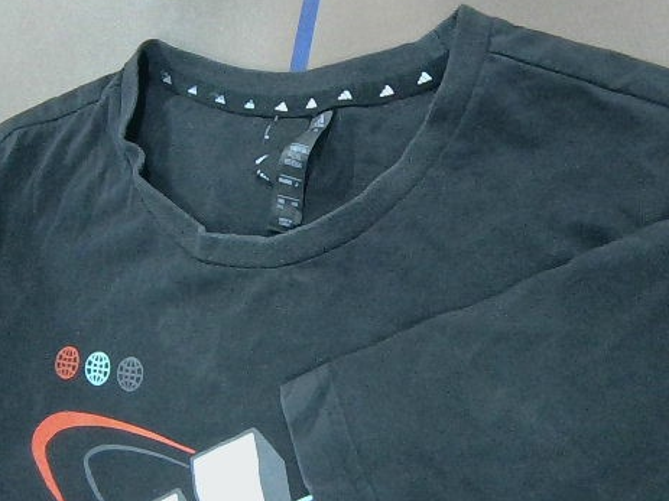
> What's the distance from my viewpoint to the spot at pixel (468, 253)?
about 10.9 inches
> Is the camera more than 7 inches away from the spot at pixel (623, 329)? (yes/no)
yes
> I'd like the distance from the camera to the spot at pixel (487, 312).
about 10.6 inches
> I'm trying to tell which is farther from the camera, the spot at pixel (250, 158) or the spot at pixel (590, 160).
the spot at pixel (250, 158)
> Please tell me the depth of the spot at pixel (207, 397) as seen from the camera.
about 12.7 inches
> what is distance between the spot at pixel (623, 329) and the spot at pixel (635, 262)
about 1.0 inches
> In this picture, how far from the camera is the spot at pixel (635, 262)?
about 9.7 inches
